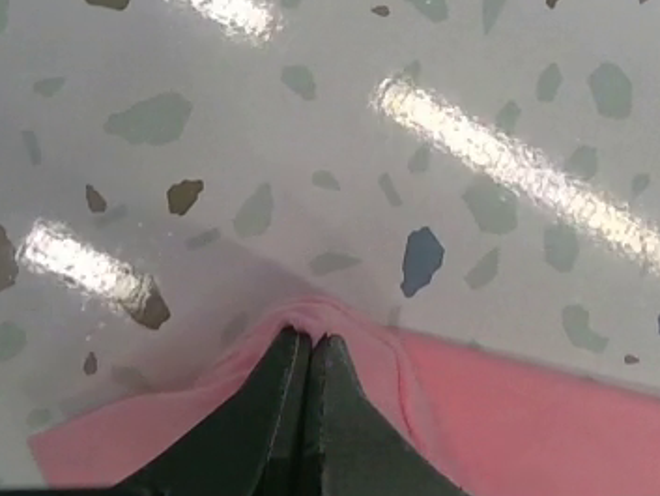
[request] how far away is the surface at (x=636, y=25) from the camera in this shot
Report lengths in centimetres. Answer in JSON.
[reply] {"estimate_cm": 22}
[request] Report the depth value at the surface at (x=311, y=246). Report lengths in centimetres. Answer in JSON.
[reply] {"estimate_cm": 22}
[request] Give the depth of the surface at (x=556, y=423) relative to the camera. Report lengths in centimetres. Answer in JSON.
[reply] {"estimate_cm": 23}
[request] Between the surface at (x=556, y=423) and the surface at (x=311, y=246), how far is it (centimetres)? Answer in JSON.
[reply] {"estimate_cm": 10}
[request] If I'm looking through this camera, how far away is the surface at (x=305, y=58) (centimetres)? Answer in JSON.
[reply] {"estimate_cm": 21}
